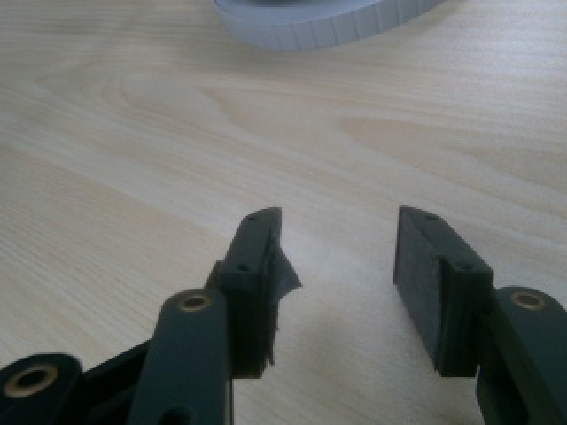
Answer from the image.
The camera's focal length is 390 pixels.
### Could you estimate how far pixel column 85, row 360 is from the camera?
13.9cm

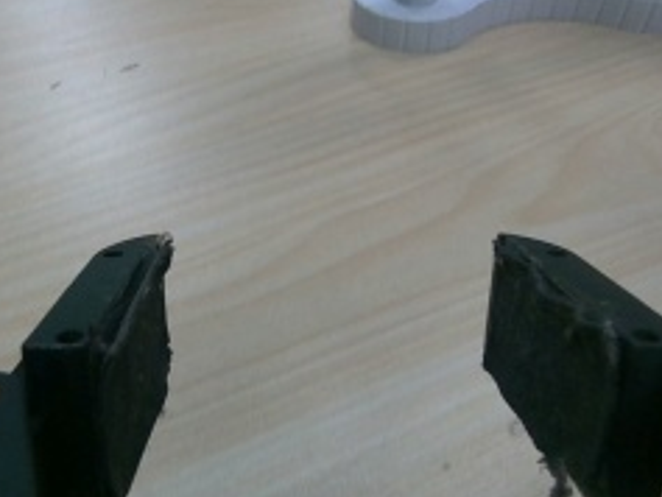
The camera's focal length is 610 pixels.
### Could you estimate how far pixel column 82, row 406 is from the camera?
6.8cm

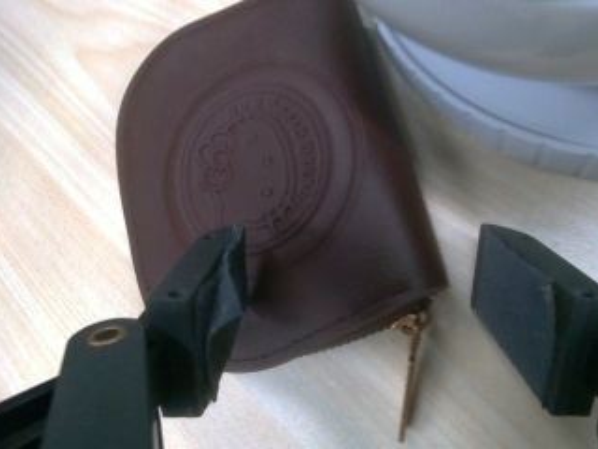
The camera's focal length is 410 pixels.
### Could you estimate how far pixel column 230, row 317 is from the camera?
8.6cm

